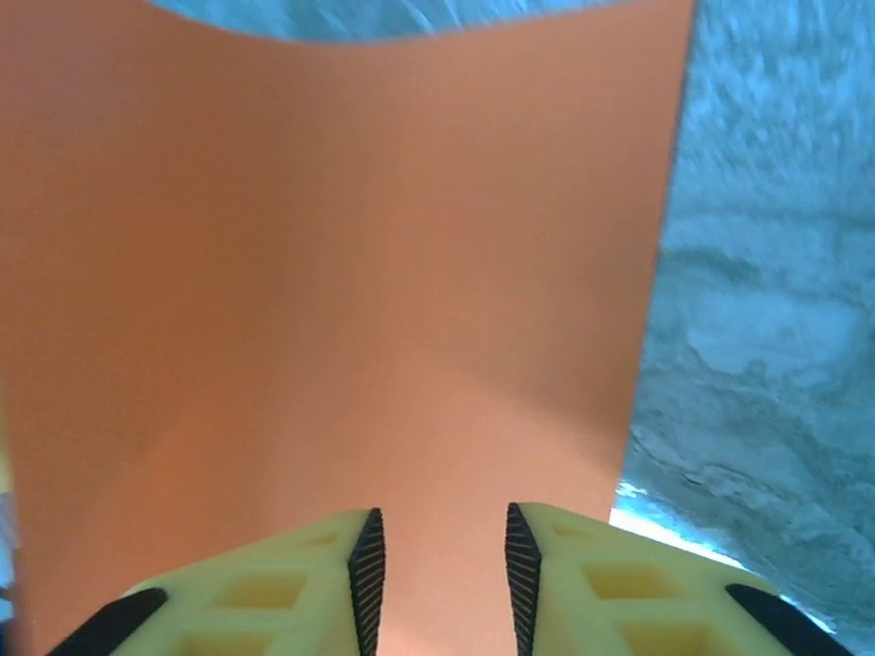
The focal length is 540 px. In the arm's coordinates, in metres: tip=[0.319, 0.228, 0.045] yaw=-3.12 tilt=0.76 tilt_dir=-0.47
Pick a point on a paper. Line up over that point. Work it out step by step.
Paper: at (342, 274)
Spot straight below the gripper: (537, 476)
Gap right in the image ≈ -0.055 m
Gap up in the image ≈ 0.045 m
Image right, in the arm's axes = (cos(yaw), sin(yaw)) = (cos(-3.12), sin(-3.12)) = (-1.000, -0.022)
Image up, in the arm's axes = (-sin(yaw), cos(yaw)) = (0.022, -1.000)
Move = gap right × image right + gap up × image up = -0.055 × (-1.000, -0.022) + 0.045 × (0.022, -1.000) = (0.056, -0.044) m
New position = tip + move = (0.319, 0.228) + (0.056, -0.044) = (0.375, 0.184) m
Length of the move = √(0.056² + (-0.044)²) = 0.071 m
Lined up to begin with (within 0.02 m)? 0.071 ≥ 0.02, so no
